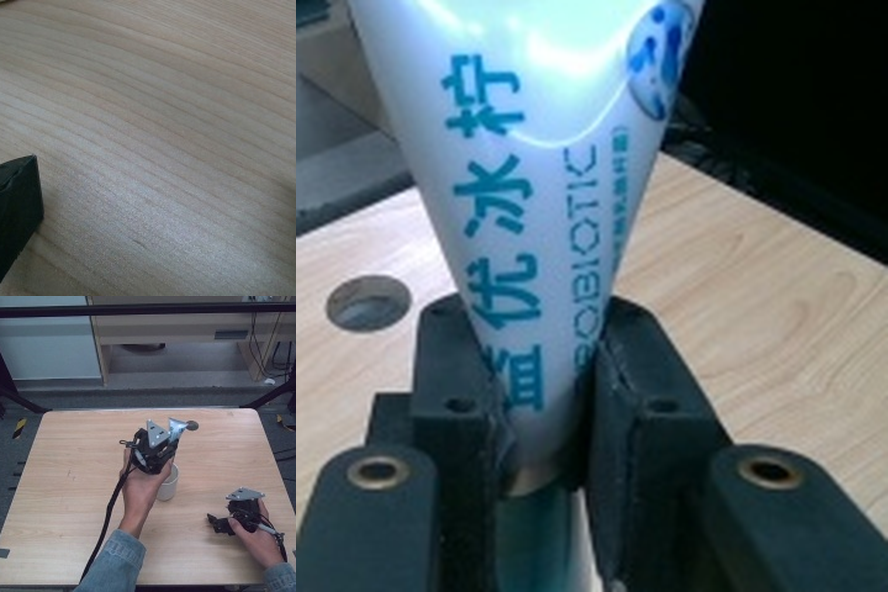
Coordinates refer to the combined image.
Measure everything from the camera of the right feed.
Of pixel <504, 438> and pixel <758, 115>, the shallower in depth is pixel <504, 438>.
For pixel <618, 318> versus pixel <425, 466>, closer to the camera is pixel <425, 466>.
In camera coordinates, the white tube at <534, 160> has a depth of 0.076m.
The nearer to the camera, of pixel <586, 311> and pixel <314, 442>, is pixel <586, 311>.
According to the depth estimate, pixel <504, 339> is 0.086m from the camera.
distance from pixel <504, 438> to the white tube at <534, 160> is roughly 0.034m
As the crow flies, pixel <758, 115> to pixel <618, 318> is 1.364m.
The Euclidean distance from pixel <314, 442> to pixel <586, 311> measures 0.289m.
